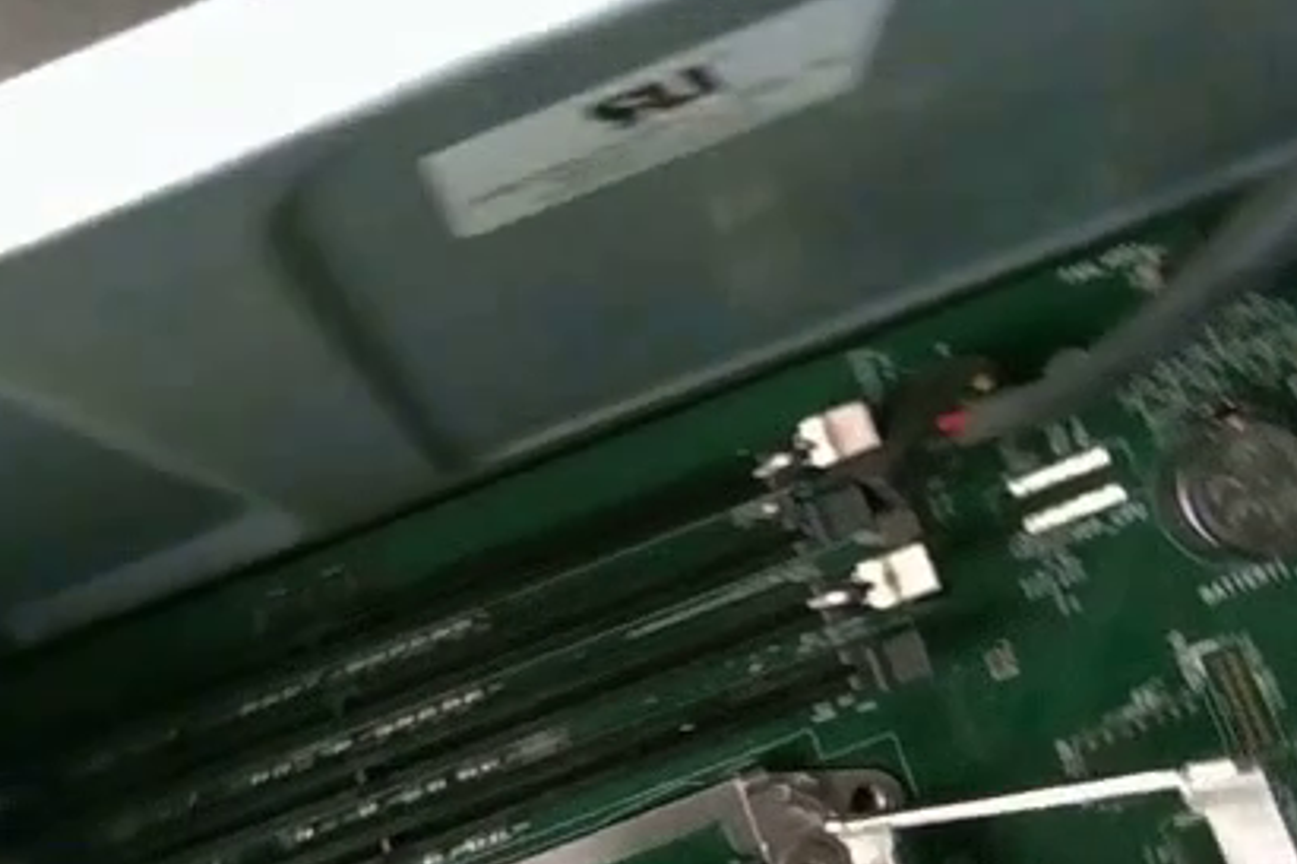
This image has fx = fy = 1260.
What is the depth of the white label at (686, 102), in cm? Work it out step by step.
Physical size ≈ 3.1 cm
Endpoints: (441, 201), (885, 23)
Apparent size = √((885 − 441)² + (201 − 23)²) = 478 px
Depth = focal length × physical size ÷ apparent size = 1260 × 3.1 ÷ 478 = 8.2 cm
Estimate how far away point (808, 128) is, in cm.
9.4
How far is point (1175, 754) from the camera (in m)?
0.18
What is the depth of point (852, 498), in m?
0.16
